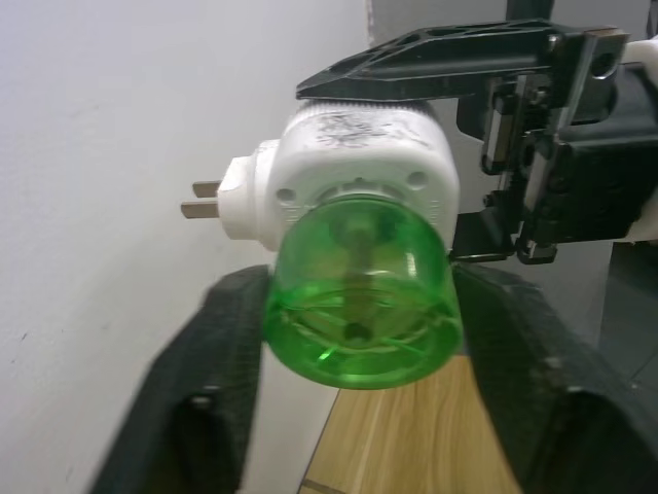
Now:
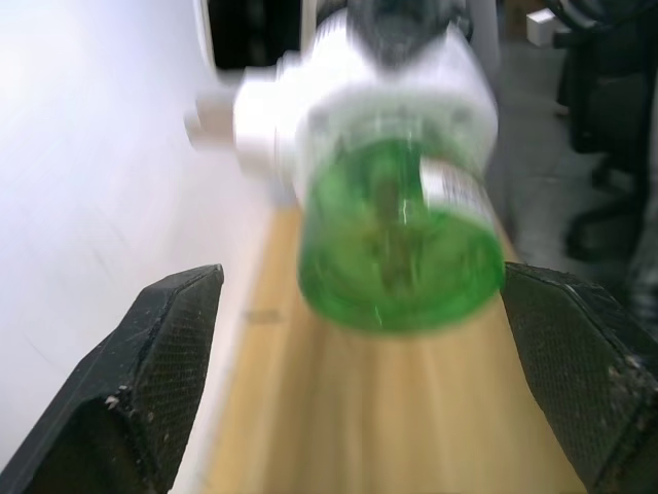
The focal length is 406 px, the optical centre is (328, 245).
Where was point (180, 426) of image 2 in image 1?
on the gripper
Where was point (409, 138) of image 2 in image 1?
moved
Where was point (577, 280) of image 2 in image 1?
on the gripper
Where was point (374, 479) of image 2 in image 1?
out of view
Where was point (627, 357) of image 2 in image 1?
on the gripper
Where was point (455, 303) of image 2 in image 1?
moved
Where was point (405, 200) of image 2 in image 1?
moved
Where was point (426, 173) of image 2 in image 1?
moved
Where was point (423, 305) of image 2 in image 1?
moved
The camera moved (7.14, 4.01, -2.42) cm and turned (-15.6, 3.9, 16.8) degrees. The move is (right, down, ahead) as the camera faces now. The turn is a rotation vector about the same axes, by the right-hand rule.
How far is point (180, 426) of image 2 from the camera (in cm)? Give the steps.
Match in image 1: it moves with the camera, so can't triangulate
Depth by eye: about 7.2 cm
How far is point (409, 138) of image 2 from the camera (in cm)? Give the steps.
Match in image 1: it moved, so can't triangulate
Depth by eye: about 9.5 cm
